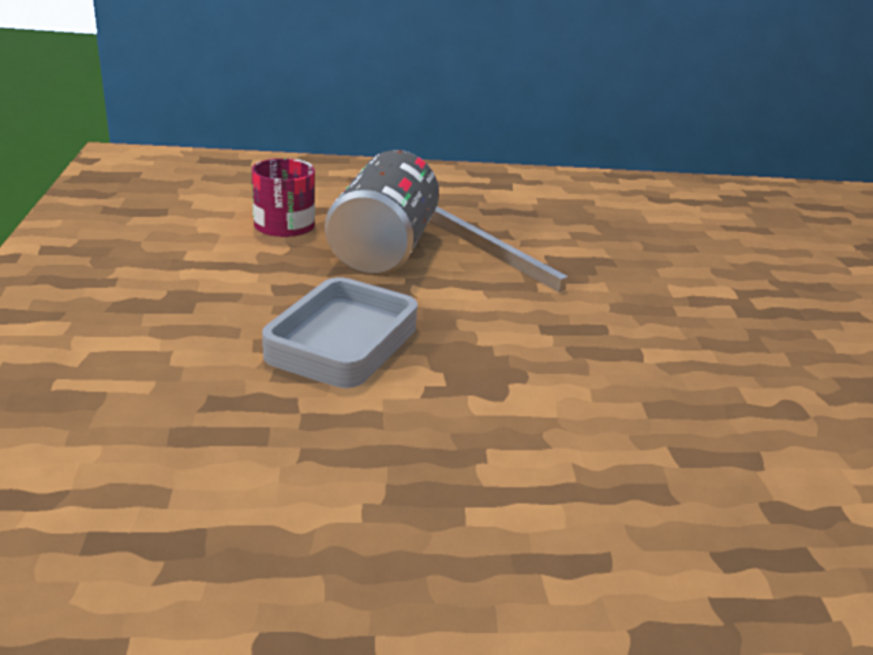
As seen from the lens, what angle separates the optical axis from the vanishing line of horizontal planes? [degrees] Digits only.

31

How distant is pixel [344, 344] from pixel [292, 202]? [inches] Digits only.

7.7

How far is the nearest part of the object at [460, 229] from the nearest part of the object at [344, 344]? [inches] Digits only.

5.3

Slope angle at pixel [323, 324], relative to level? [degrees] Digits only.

0

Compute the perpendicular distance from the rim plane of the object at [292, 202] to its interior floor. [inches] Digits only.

2.0

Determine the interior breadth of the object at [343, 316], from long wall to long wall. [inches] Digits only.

2.6

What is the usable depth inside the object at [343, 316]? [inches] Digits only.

0.6

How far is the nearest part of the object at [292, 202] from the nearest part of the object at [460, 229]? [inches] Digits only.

3.7

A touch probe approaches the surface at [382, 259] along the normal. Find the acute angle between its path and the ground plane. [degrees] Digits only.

0

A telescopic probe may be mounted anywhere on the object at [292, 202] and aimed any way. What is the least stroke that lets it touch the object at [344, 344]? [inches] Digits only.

4.8

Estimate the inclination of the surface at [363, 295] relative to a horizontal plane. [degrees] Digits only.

88

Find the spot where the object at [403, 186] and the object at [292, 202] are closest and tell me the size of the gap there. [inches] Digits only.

1.3

